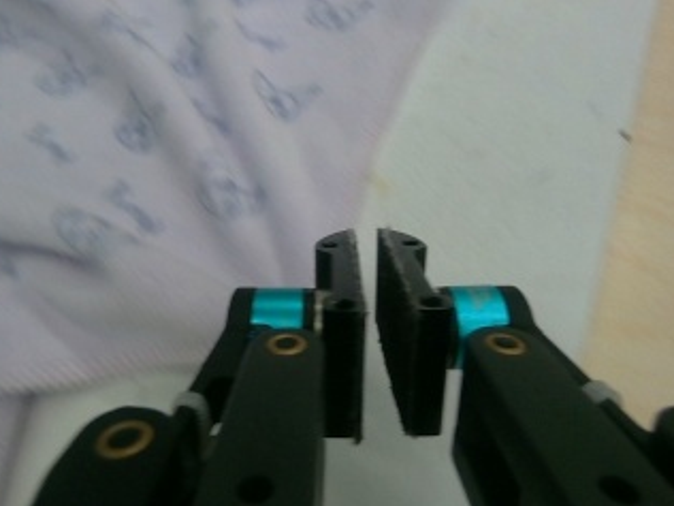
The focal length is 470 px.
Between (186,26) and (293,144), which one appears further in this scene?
(186,26)

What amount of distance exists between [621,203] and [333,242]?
110 mm

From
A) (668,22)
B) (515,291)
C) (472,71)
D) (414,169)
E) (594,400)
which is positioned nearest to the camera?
(594,400)

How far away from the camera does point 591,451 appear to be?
0.051m

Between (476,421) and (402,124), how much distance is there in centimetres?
12.9

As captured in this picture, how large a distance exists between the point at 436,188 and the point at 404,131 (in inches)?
1.14

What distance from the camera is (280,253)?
0.147m

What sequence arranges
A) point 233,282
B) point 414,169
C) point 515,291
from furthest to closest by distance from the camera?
point 414,169 → point 233,282 → point 515,291

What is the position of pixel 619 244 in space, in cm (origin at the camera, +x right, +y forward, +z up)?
(8.8, 14.8, 0.3)

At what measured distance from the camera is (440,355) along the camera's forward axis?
78 millimetres

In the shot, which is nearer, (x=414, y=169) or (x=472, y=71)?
(x=414, y=169)

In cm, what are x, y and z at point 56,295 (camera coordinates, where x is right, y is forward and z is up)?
(-8.4, 13.5, -1.3)

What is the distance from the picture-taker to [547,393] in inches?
2.35

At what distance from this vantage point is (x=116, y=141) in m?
0.176

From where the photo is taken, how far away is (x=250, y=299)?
3.29 inches

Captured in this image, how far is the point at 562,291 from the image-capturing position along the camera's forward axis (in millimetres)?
138

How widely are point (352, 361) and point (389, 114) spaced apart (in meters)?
0.123

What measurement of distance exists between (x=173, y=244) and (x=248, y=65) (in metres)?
0.092

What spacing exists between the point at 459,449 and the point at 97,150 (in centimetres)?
16.6

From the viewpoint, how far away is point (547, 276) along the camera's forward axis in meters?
0.140

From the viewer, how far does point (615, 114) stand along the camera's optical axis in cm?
17.4

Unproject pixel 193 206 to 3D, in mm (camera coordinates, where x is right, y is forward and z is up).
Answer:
(-50, 159, 16)
